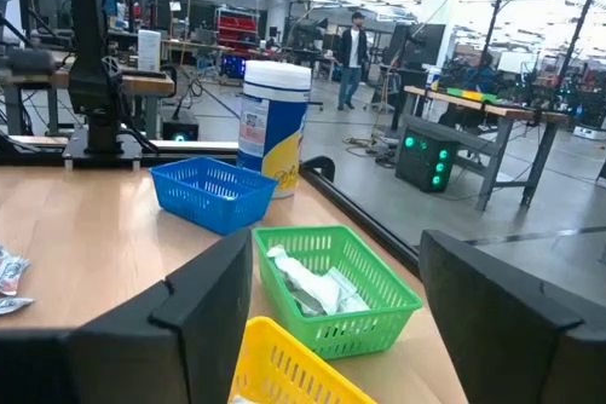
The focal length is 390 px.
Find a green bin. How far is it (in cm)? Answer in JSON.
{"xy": [340, 335], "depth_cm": 33.6}
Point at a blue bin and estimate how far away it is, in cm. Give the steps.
Position in the image: (217, 200)
Edge pixels: (153, 177), (265, 211)
Size in pixels = √((265 − 153)² + (211 − 177)²) = 117 px
Real size ≈ 16.5 cm
Distance from the camera = focal length × real size / size in pixels = 390 × 16.5 / 117 = 55.0 cm
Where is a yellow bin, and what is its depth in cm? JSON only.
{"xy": [284, 374], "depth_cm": 26.9}
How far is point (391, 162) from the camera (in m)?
3.63
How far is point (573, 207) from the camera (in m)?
3.18
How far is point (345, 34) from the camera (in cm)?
424.0
